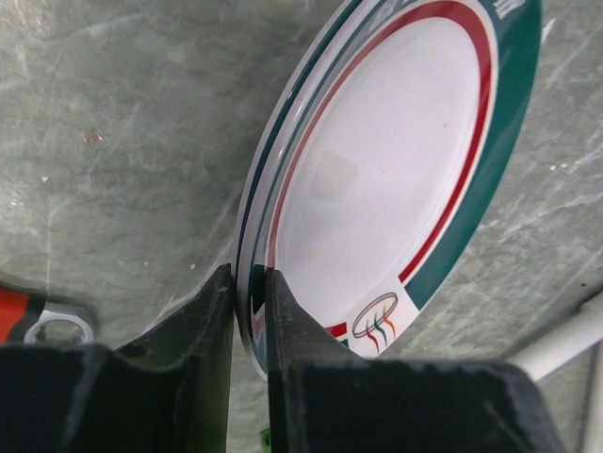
* **range to the point at (592, 260):** 36.6 centimeters.
* **the point at (180, 187) z distance from camera:** 18.7 centimeters.
* **spatial distance the point at (151, 385) to the point at (225, 287):** 7.4 centimeters.
